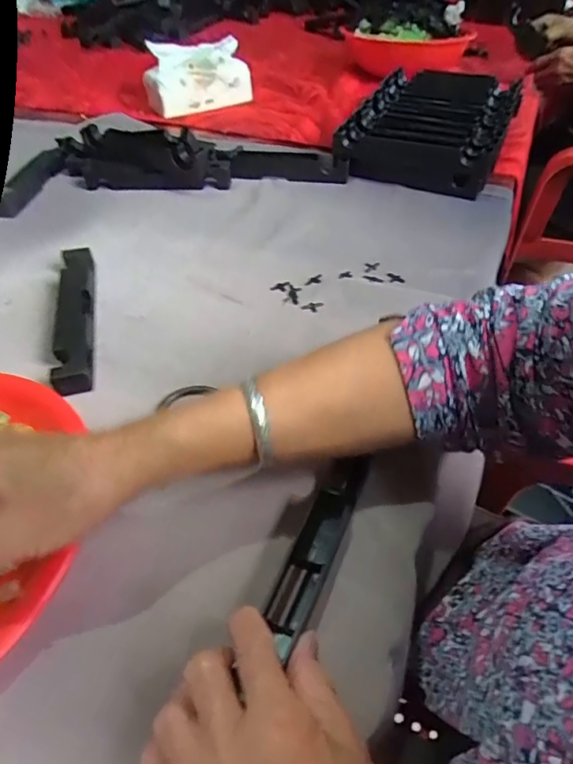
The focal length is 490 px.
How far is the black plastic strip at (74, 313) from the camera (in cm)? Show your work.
Endpoints: (79, 248), (70, 395)
Actual span: about 14.0 cm
Apparent span = sqrt((79 - 70)^2 + (395 - 248)^2) = 147 px
Depth = focal length * actual span / apparent span = 490 * 14.0 / 147 = 46.7 cm
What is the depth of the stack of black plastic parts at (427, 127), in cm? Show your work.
Endpoints: (334, 135), (506, 134)
Actual span: about 24.3 cm
Apparent span = sqrt((506 - 334)^2 + (135 - 134)^2) = 172 px
Depth = focal length * actual span / apparent span = 490 * 24.3 / 172 = 69.2 cm
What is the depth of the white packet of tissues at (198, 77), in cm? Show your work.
Endpoints: (142, 78), (251, 78)
Actual span: about 18.4 cm
Apparent span = 251 - 142 = 109 px
Depth = focal length * actual span / apparent span = 490 * 18.4 / 109 = 82.7 cm
